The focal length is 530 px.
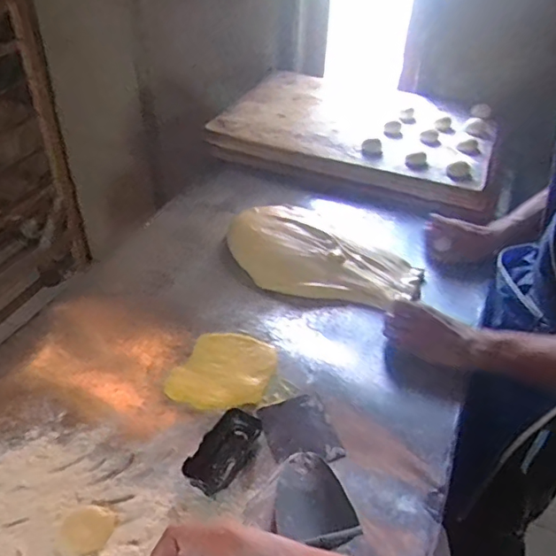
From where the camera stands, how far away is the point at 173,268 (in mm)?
940

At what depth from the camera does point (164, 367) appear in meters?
0.744

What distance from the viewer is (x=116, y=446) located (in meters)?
0.650

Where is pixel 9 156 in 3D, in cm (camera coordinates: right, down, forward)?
(-99.4, -45.0, 194.6)

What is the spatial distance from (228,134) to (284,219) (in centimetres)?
37.8

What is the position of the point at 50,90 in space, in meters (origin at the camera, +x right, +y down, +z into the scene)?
(-0.772, -0.636, 1.787)

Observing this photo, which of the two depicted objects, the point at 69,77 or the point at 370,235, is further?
the point at 69,77

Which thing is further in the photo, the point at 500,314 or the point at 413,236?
the point at 413,236

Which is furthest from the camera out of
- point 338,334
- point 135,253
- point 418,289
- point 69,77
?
point 69,77

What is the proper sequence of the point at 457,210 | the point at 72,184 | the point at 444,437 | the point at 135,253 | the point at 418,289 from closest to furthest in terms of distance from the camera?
the point at 444,437 < the point at 418,289 < the point at 135,253 < the point at 457,210 < the point at 72,184

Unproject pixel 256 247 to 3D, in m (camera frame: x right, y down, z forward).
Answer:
(-0.038, -0.054, 0.923)

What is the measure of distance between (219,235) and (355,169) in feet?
1.159

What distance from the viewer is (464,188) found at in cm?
108.4

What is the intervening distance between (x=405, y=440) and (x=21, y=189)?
6.096ft

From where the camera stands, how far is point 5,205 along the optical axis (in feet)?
6.655

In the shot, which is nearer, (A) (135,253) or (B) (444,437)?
(B) (444,437)

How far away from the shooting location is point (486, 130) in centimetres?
125.7

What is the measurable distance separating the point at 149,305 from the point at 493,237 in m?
0.636

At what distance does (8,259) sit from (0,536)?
1718mm

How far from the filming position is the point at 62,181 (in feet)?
6.679

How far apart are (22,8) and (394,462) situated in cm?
165.9

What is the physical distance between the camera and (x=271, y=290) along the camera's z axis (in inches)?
35.06

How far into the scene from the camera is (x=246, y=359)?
2.460 feet
